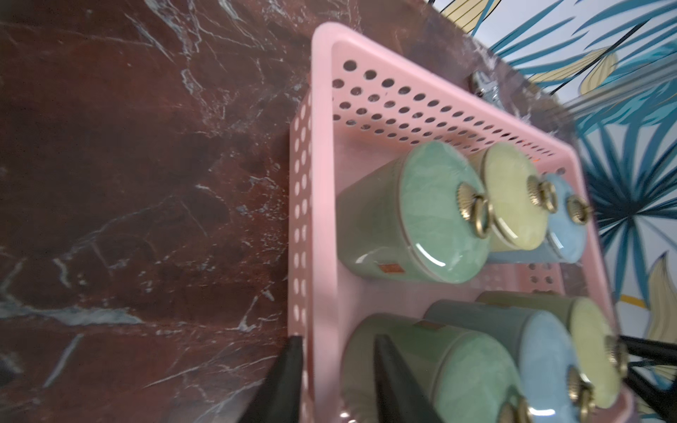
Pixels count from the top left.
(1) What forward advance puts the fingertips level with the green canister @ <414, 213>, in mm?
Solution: 44 millimetres
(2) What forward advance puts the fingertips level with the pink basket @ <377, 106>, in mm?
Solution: 129 millimetres
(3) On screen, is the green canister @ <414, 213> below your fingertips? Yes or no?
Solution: no
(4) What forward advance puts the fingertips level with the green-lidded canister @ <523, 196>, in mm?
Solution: 91 millimetres
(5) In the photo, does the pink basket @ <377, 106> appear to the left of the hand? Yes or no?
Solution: no
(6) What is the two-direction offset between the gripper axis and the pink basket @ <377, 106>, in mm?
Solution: right 30 millimetres; up 73 millimetres
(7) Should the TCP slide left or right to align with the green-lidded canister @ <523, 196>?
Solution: right
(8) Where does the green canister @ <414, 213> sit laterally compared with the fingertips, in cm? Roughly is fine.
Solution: right 4 centimetres
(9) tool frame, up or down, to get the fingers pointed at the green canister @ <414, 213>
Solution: up
